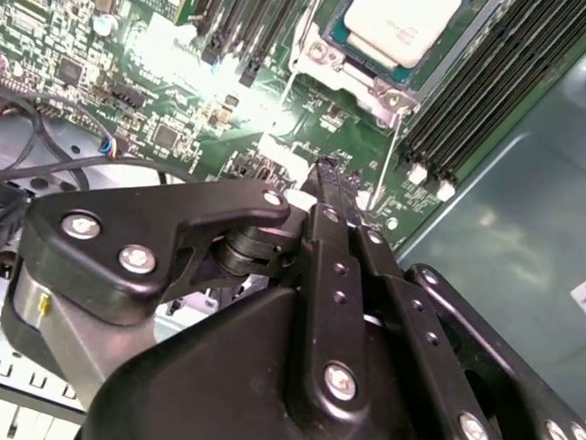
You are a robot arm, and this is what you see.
> does the spot at pixel (x=577, y=186) sit further than 10 centimetres away from the lens
yes
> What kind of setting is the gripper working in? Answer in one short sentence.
It is working over the exposed electronics inside a computer or server.
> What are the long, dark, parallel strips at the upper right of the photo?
Memory module slots
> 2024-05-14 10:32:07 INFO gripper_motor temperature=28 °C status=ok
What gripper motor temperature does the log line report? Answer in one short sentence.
The log reports a gripper motor temperature of 28 °C.
> Find the depth of the thin metal lever rod located at (x=384, y=171).
23 centimetres
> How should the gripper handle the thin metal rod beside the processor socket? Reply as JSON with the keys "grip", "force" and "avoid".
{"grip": "pinch the rod near its free end with the fingertips", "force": "light and steady", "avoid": "bending the rod or scraping nearby parts of the board"}
